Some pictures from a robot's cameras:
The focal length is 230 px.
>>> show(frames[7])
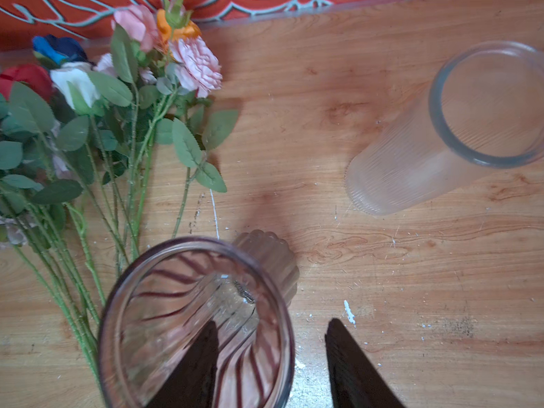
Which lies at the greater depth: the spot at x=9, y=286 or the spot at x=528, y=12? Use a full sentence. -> Between the spot at x=528, y=12 and the spot at x=9, y=286, the one that lies farther from the camera is the spot at x=9, y=286.
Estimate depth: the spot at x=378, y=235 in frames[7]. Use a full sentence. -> The spot at x=378, y=235 in frames[7] appears at a camera distance of 31.1 centimeters.
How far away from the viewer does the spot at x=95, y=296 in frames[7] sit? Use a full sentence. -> The depth at the spot at x=95, y=296 in frames[7] is 34.8 centimeters.
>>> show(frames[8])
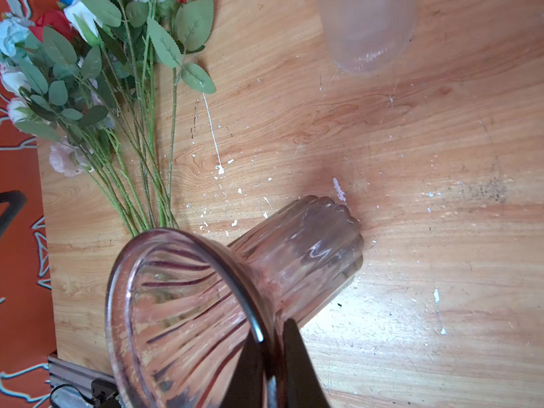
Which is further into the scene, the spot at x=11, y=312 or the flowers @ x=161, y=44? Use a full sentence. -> Of the spot at x=11, y=312 and the flowers @ x=161, y=44, the one farther from the camera is the spot at x=11, y=312.
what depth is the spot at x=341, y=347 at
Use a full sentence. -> In camera coordinates, the spot at x=341, y=347 has a depth of 28.1 centimeters.
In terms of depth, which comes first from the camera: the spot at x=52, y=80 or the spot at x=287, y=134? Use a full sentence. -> Out of the spot at x=52, y=80 and the spot at x=287, y=134, closest to the camera is the spot at x=287, y=134.
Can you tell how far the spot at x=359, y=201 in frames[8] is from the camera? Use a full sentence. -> The depth of the spot at x=359, y=201 in frames[8] is 26.4 centimeters.
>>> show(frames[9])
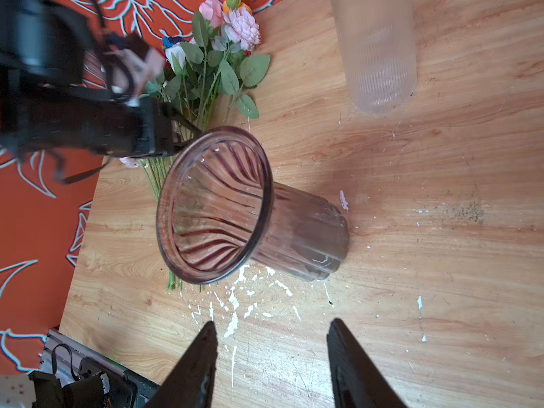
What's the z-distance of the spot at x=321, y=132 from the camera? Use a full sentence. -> The spot at x=321, y=132 is at a depth of 36.5 centimeters.
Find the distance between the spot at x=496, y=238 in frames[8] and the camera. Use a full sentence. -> The picture puts the spot at x=496, y=238 in frames[8] at a depth of 21.4 centimeters.
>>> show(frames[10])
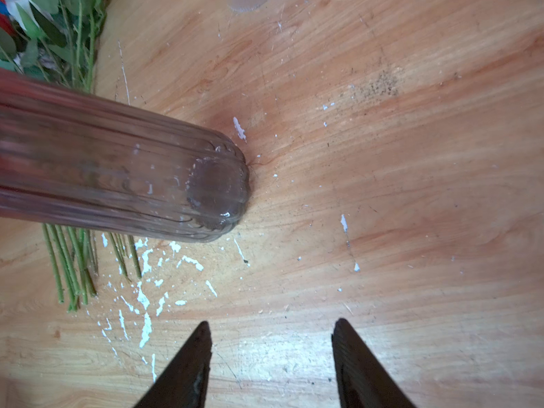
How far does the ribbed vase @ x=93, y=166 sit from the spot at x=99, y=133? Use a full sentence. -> Taking depth into account, the spot at x=99, y=133 and the ribbed vase @ x=93, y=166 are 1.7 centimeters apart.
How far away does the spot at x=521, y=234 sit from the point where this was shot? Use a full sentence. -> The spot at x=521, y=234 lies at roughly 14.1 centimeters from the camera.
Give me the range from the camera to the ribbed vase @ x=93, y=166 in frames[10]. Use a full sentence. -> Relative to the camera, the ribbed vase @ x=93, y=166 in frames[10] sits at a depth of 12.2 centimeters.
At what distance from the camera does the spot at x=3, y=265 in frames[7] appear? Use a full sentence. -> The spot at x=3, y=265 in frames[7] has a depth from the camera of 37.1 centimeters.
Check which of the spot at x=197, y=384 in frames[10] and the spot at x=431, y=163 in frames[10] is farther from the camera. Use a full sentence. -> In terms of distance to the camera, between the spot at x=197, y=384 in frames[10] and the spot at x=431, y=163 in frames[10] the larger belongs to the spot at x=431, y=163 in frames[10].
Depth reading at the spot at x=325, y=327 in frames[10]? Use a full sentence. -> The z-distance from the camera to the spot at x=325, y=327 in frames[10] is 18.9 centimeters.
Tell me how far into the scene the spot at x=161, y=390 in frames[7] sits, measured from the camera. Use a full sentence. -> Measured from the camera, the spot at x=161, y=390 in frames[7] is 6.4 centimeters away.
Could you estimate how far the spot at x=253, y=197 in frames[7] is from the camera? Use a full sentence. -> Along the camera's viewing axis, the spot at x=253, y=197 in frames[7] is 33.6 centimeters out.
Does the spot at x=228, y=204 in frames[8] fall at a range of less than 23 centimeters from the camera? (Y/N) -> N
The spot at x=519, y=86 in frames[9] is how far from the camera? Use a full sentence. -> From where the picture was taken, the spot at x=519, y=86 in frames[9] is about 25.4 centimeters away.
